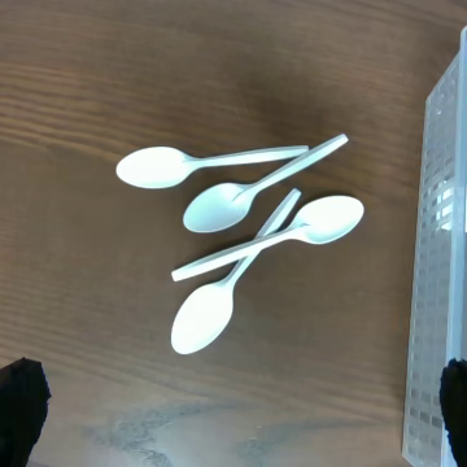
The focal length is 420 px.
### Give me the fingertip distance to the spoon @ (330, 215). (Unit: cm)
28.0 centimeters

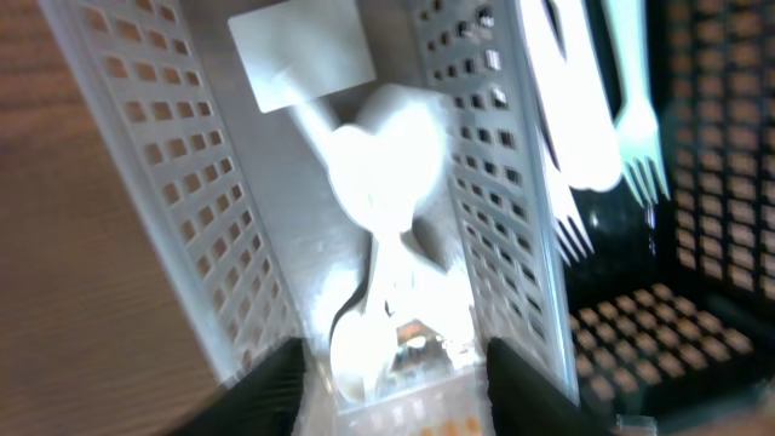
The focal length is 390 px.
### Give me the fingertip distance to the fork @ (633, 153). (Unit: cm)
19.9 centimeters

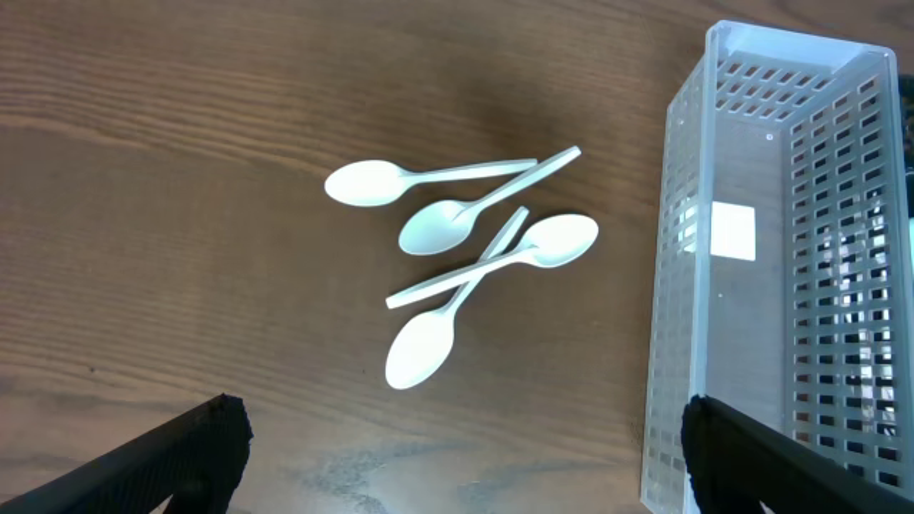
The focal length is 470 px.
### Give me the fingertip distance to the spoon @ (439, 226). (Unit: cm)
26.5 centimeters

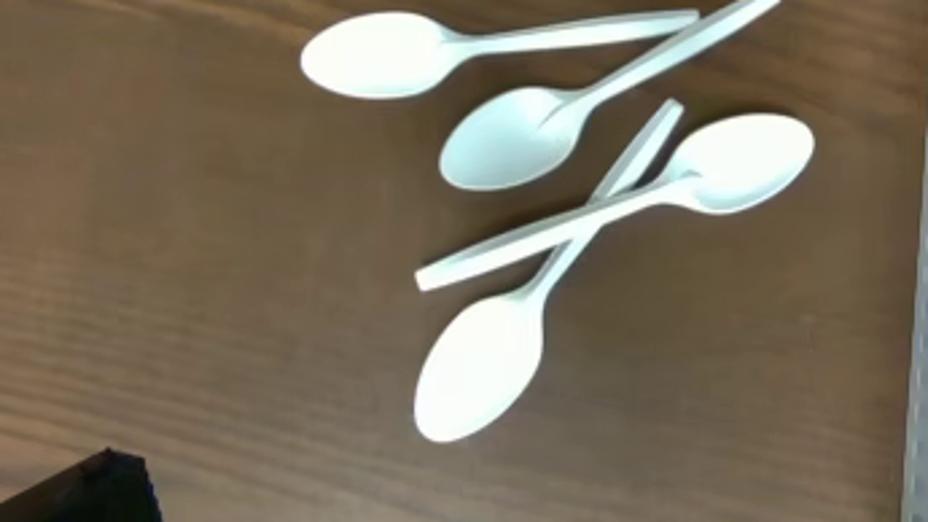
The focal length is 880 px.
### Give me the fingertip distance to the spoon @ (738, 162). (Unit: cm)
27.8 centimeters

